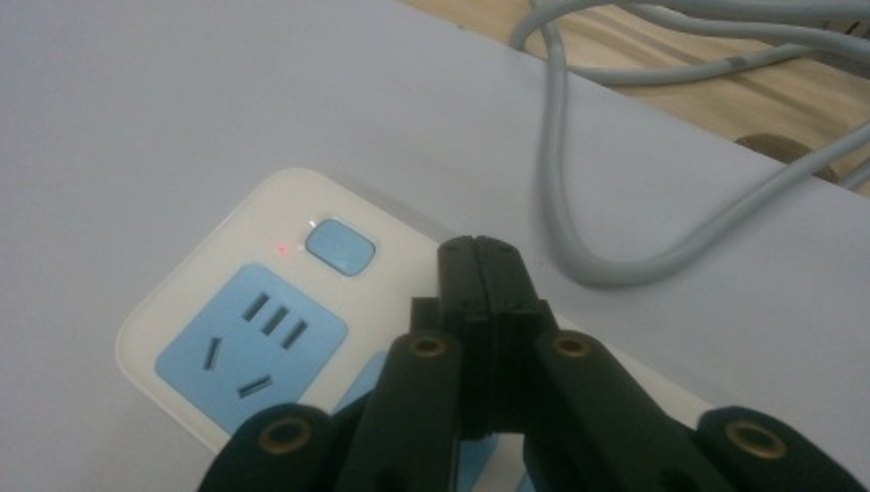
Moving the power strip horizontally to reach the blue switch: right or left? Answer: right
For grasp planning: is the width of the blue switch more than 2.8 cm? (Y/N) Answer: N.
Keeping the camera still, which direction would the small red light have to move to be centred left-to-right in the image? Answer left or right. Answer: right
